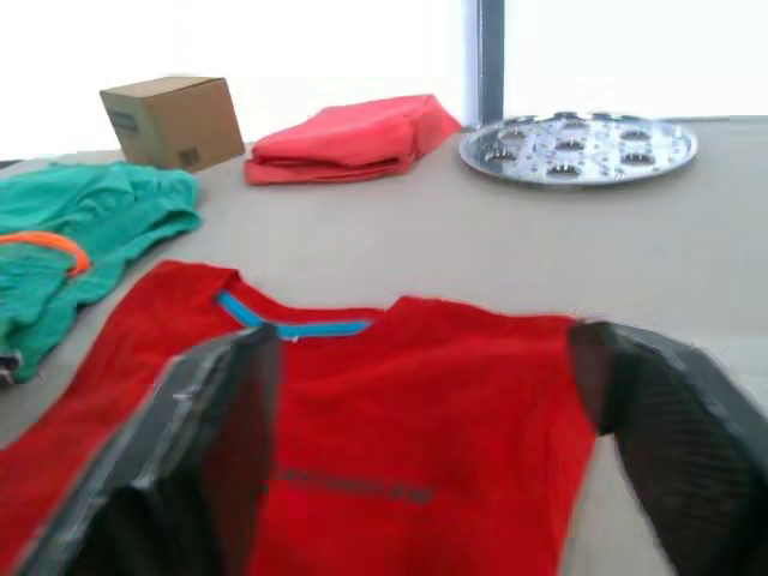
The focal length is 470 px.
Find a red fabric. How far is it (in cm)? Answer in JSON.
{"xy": [366, 141], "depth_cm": 44.1}
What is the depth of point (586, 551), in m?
0.131
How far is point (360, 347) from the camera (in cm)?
21.9
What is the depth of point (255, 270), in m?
0.296
